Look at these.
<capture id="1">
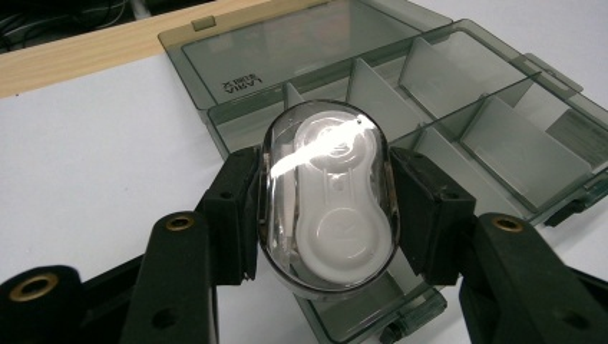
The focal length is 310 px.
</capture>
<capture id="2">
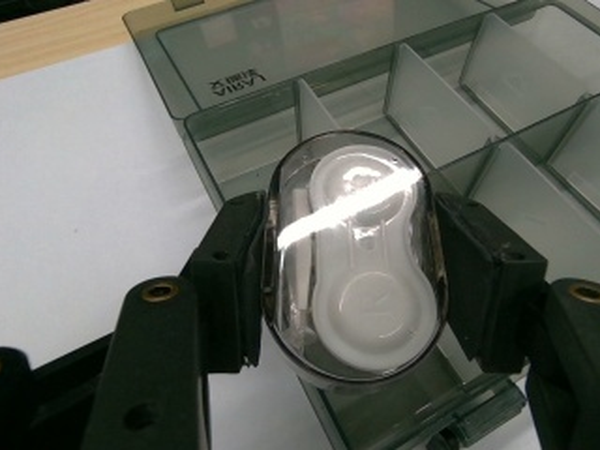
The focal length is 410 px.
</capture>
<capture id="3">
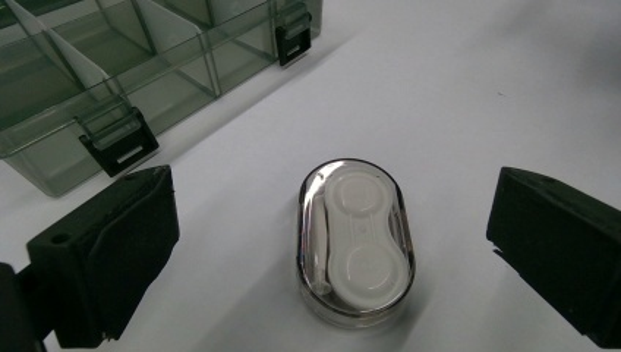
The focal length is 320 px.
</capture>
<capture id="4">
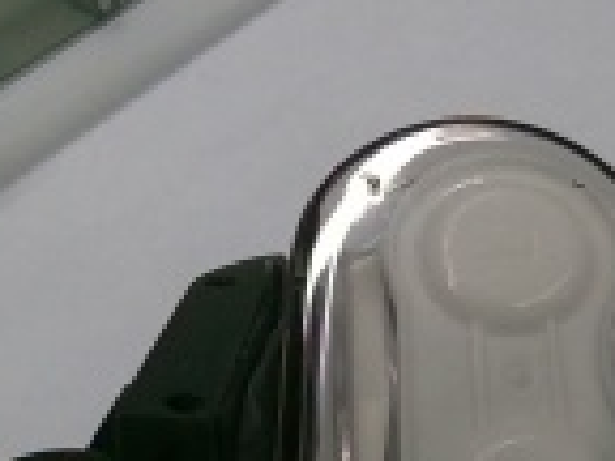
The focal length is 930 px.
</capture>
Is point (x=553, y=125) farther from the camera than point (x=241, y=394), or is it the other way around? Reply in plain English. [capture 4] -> Between point (x=241, y=394) and point (x=553, y=125), the one that lies farther from the camera is point (x=553, y=125).
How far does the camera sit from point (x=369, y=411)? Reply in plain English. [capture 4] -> Relative to the camera, point (x=369, y=411) sits at a depth of 8.0 cm.
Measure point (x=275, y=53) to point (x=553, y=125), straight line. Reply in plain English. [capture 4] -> The distance separating point (x=275, y=53) and point (x=553, y=125) is roughly 5.4 cm.
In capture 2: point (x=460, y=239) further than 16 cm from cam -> nope
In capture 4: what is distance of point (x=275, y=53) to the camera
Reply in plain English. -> From where the picture was taken, point (x=275, y=53) is about 18.2 cm away.
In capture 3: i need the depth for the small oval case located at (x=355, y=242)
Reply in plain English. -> The estimated depth of the small oval case located at (x=355, y=242) from the camera is 11.3 cm.
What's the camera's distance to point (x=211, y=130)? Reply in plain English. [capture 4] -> The image puts point (x=211, y=130) at a depth of 17.0 cm.
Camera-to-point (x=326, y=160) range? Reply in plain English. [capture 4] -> In camera coordinates, point (x=326, y=160) has a depth of 16.4 cm.
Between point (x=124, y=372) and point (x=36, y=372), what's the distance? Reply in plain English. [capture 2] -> The distance from point (x=124, y=372) to point (x=36, y=372) is 2.2 cm.
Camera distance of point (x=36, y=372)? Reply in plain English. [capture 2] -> The z-distance from the camera to point (x=36, y=372) is 6.8 cm.
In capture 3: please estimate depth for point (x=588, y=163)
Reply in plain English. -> Along the camera's viewing axis, point (x=588, y=163) is 15.9 cm out.
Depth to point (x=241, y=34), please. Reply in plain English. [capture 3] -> Seen from the camera, point (x=241, y=34) lies at a depth of 17.2 cm.
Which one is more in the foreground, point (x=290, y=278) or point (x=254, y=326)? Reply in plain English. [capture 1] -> Comparing how far point (x=290, y=278) and point (x=254, y=326) are from the camera, the nearer is point (x=290, y=278).
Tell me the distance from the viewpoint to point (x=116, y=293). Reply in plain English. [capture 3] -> The image puts point (x=116, y=293) at a depth of 6.5 cm.
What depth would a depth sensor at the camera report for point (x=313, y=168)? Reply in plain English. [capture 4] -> The depth of point (x=313, y=168) is 16.3 cm.
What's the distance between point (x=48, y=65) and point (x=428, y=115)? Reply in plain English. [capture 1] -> A straight line from point (x=48, y=65) to point (x=428, y=115) would be 32.5 cm long.
